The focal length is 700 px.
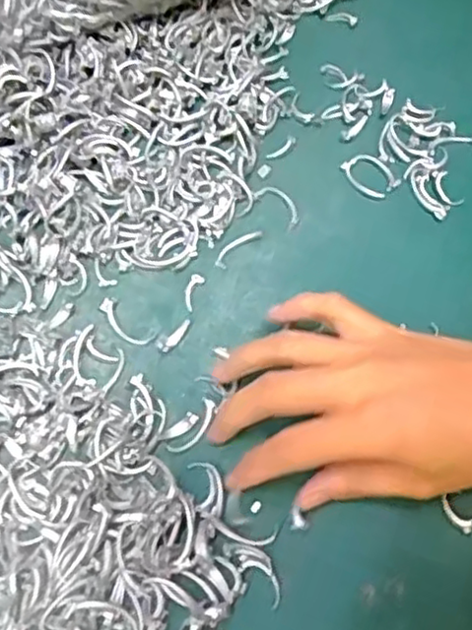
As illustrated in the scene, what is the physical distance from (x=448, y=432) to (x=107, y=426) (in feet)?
0.500

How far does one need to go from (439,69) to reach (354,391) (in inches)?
9.23

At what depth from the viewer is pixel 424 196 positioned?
37.2 centimetres

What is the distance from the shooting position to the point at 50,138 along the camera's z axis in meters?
0.392

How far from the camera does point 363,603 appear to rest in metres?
0.293

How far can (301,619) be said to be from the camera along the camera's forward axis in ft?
0.963

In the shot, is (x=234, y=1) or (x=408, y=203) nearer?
(x=408, y=203)

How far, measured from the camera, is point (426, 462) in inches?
10.76

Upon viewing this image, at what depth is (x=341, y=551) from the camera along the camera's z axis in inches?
11.84

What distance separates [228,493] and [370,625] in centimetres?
8.0

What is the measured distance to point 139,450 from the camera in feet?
1.060

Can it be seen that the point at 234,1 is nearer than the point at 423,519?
No

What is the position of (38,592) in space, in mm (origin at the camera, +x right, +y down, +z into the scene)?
(-79, 112, 300)

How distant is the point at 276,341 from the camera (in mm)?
308

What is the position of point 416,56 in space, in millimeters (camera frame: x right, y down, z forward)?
(111, -160, 414)

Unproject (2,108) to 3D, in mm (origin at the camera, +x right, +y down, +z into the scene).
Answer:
(-129, -115, 396)

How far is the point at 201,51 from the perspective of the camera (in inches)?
16.38

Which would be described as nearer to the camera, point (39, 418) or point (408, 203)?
point (39, 418)

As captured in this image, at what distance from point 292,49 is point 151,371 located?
22.0 centimetres

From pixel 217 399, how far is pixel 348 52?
0.233 metres

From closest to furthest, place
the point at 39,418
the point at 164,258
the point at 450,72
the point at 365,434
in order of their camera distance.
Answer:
the point at 365,434, the point at 39,418, the point at 164,258, the point at 450,72

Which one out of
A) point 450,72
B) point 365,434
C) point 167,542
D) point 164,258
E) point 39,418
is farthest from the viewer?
point 450,72

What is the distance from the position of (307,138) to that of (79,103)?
0.132m
